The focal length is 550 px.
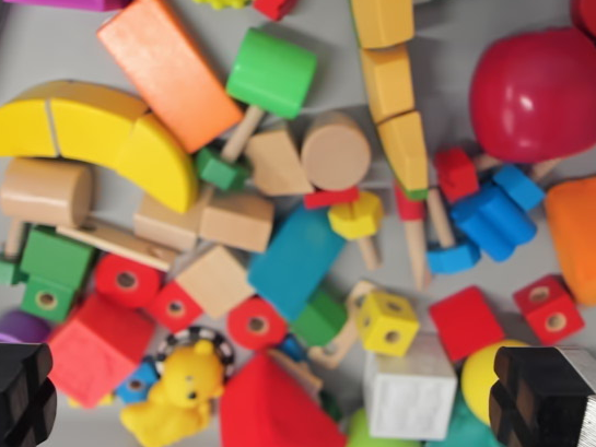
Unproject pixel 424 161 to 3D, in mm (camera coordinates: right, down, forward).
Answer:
(72, -36, 316)

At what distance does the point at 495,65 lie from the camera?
311 millimetres

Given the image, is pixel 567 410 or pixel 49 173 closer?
pixel 567 410

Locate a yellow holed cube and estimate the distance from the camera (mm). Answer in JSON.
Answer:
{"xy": [387, 324], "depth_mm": 389}

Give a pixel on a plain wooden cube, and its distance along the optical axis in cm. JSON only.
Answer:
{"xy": [213, 279], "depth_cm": 39.7}

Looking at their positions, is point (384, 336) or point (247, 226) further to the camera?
point (384, 336)

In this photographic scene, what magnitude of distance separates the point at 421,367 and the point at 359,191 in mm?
134

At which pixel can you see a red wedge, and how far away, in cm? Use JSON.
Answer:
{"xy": [273, 421], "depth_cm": 38.2}

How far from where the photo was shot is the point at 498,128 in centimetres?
31.6

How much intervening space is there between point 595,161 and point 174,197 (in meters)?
0.28

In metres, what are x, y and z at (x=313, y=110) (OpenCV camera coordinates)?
(0.010, -0.075, 0.367)

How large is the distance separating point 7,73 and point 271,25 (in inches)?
6.88

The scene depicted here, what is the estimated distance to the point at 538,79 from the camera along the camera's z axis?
298mm

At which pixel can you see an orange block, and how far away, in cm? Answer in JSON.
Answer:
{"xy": [595, 235], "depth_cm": 36.9}

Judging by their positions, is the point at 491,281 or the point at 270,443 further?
the point at 491,281

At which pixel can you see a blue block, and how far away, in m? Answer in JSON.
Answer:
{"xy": [295, 262], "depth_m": 0.370}

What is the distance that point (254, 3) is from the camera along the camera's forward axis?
31.9cm

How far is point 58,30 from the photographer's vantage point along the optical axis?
349mm

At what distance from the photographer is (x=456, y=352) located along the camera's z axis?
1.321 ft

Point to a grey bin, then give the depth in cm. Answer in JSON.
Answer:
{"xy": [38, 55], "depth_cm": 35.5}

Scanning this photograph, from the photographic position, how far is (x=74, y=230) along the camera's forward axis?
0.38 metres

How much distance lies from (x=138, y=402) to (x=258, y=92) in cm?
25.8

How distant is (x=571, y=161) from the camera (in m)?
0.38
